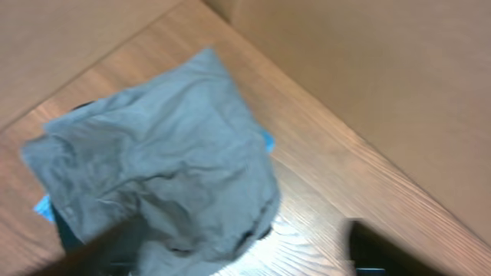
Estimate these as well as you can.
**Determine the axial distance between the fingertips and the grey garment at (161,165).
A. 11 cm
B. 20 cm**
B

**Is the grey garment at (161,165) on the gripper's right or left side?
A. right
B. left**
B

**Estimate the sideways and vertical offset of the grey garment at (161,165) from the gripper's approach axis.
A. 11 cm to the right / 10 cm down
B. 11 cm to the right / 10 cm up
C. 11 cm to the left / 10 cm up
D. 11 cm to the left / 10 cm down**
D

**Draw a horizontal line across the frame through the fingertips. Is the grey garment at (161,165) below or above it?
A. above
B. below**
A

